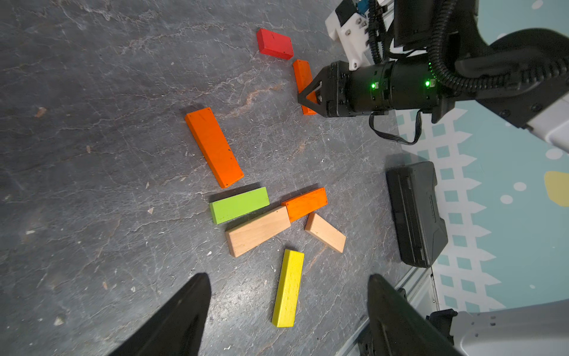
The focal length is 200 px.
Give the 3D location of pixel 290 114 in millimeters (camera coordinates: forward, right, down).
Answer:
(337, 7, -92)

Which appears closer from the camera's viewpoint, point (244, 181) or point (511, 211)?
point (244, 181)

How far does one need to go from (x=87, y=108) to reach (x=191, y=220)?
0.135 metres

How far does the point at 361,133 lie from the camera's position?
47.4 centimetres

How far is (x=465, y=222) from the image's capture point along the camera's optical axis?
0.548 m

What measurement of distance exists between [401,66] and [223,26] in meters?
0.239

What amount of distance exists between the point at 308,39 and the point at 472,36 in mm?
282

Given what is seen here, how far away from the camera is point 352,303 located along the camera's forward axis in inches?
14.56

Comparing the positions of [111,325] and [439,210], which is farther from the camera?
[439,210]

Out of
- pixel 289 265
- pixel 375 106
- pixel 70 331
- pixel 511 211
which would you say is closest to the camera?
pixel 70 331

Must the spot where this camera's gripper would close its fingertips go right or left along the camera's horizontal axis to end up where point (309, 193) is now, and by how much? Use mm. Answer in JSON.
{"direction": "right", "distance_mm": 37}

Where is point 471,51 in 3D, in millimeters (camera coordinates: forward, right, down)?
(182, 169, -104)

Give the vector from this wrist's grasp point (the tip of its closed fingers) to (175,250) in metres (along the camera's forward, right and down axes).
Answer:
(0.112, -0.116, 0.026)

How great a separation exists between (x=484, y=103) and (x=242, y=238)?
0.278m

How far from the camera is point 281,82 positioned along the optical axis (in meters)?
0.332

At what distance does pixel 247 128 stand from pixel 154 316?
23.8 centimetres

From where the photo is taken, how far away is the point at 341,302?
0.353 meters

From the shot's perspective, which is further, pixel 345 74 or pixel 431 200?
pixel 431 200

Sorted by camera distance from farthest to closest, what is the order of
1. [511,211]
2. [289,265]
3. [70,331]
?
[511,211] > [289,265] > [70,331]

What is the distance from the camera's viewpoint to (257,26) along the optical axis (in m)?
0.317

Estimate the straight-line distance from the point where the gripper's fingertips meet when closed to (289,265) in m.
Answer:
0.199

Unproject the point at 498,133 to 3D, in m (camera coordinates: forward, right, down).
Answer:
(0.483, 0.516, -0.090)

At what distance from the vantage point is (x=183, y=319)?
0.253ft

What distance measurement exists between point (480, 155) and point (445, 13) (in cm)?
50.0

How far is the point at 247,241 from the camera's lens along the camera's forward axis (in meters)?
0.244

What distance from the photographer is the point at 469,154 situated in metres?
0.530

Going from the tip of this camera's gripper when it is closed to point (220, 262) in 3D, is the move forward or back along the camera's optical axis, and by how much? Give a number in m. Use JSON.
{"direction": "forward", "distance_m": 0.139}
